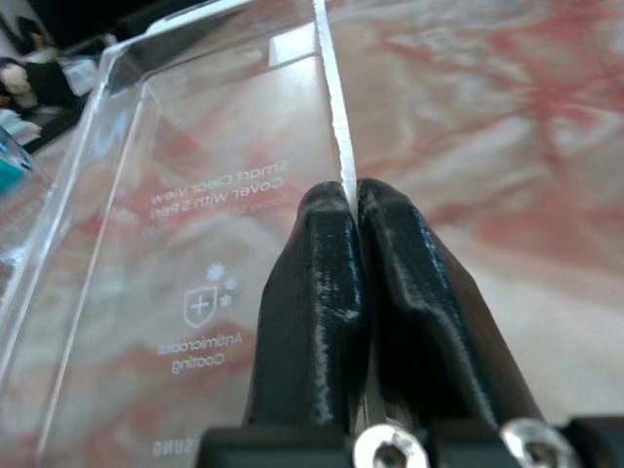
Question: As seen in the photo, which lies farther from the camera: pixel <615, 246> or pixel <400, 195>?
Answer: pixel <615, 246>

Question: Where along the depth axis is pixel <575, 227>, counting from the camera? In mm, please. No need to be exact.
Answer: 165

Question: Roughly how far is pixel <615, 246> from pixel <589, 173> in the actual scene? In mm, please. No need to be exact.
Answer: 48

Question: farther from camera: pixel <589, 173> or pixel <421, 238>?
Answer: pixel <589, 173>

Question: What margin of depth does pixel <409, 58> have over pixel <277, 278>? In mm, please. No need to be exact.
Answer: 265

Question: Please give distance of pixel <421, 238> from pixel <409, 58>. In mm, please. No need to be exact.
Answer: 308

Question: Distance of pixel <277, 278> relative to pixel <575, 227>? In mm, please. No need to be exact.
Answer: 153

